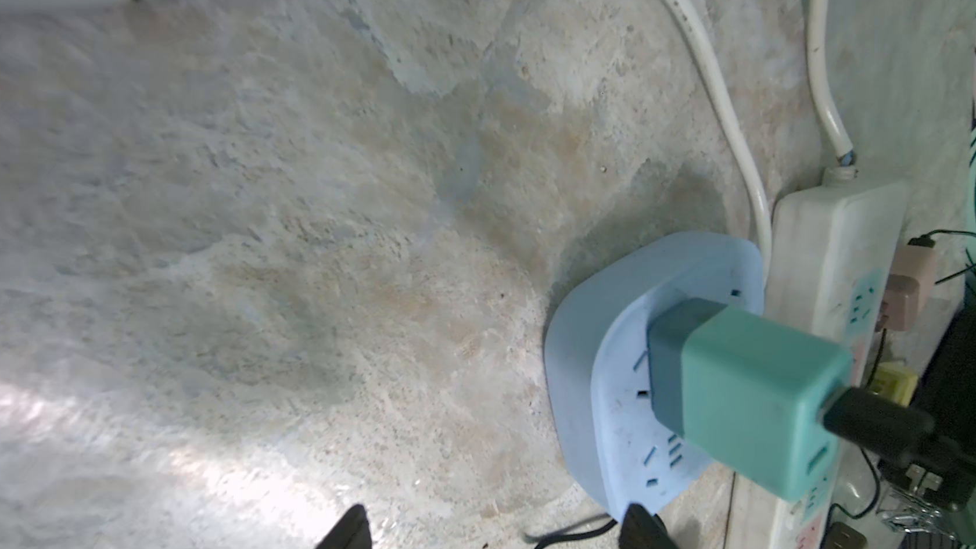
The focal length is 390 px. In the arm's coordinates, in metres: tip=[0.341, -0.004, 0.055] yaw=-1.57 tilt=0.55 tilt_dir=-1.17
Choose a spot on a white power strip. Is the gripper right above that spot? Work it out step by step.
White power strip: at (837, 223)
Going straight down, the gripper lands at: (431, 425)
Offset right in the image ≈ 0.192 m
Offset up in the image ≈ 0.058 m
Image right, in the arm's axes = (cos(yaw), sin(yaw)) = (cos(-1.57), sin(-1.57)) = (0.001, -1.000)
Image up, in the arm's axes = (-sin(yaw), cos(yaw)) = (1.000, 0.001)
Move = offset right * image right + offset up * image up = 0.192 * (0.001, -1.000) + 0.058 * (1.000, 0.001) = (0.058, -0.192) m
Goal = tip + move = (0.341, -0.004) + (0.058, -0.192) = (0.399, -0.196) m
Distance to move = sqrt(0.058^2 + (-0.192)^2) = 0.201 m
Lined up (within 0.02 m)? 0.201 >= 0.02, so no
